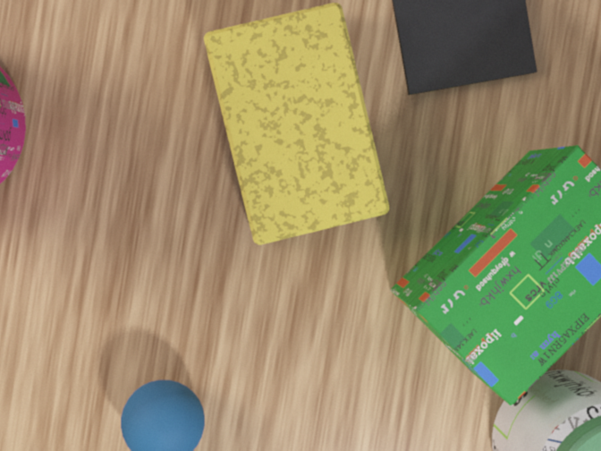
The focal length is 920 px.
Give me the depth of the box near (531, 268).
0.426 metres
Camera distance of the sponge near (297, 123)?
0.456 metres
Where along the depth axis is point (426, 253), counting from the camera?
0.499 metres
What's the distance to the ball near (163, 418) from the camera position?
0.455 metres
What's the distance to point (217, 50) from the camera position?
0.452 metres
